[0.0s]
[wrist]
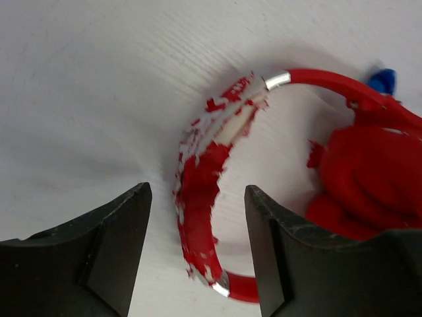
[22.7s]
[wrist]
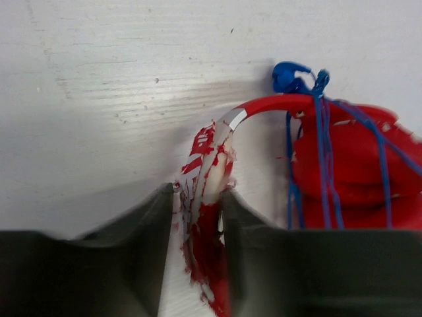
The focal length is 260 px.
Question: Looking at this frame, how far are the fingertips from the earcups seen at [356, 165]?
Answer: around 10.6cm

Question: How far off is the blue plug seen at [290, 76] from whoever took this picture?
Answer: around 18.6cm

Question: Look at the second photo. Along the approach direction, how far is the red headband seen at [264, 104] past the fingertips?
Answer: around 4.0cm

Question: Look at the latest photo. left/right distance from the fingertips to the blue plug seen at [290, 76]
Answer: right: 6.6cm

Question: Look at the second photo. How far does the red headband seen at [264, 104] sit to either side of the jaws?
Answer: right: 3.9cm

